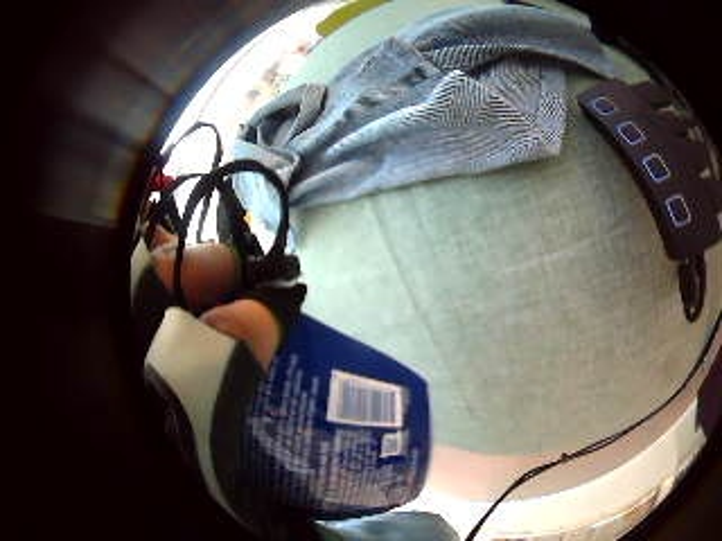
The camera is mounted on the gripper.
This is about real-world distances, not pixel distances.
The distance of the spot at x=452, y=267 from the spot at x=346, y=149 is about 10.0 centimeters.
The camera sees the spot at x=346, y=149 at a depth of 9.4 centimeters.
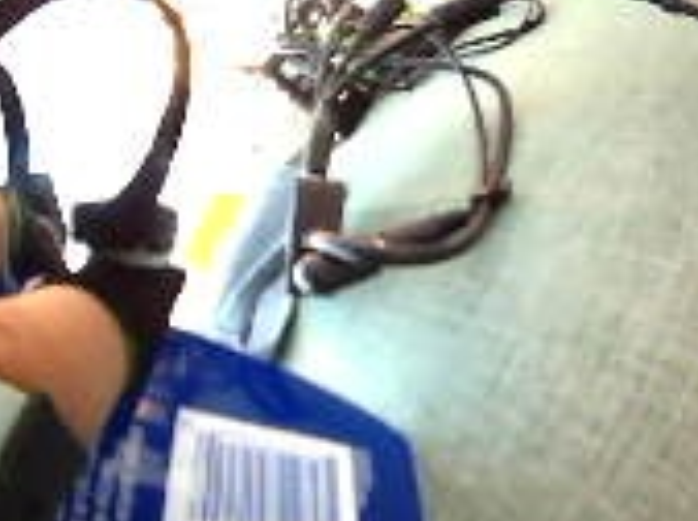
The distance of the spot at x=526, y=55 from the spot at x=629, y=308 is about 16.5 centimeters.
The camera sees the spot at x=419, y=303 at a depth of 12.0 centimeters.
